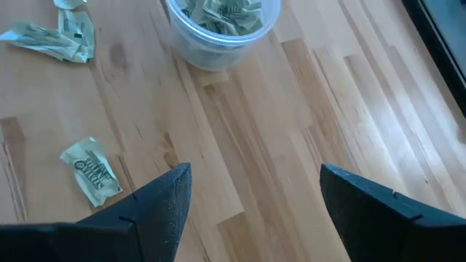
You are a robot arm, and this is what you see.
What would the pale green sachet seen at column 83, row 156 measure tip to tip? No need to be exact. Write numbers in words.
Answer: Six centimetres
